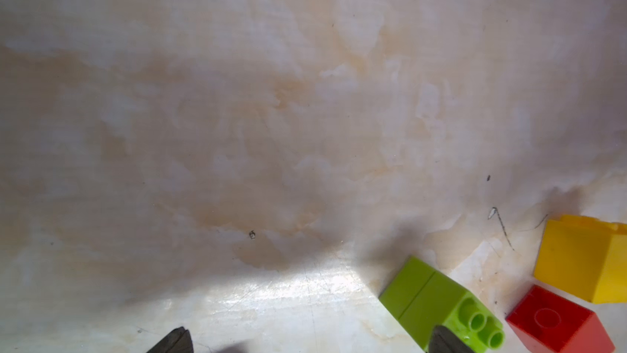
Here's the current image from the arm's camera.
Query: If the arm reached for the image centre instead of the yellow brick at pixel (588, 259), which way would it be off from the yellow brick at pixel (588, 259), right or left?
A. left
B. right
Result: A.
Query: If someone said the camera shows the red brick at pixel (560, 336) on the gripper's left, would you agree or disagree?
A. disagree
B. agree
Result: A.
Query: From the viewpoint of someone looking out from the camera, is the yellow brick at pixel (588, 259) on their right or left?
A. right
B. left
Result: A.
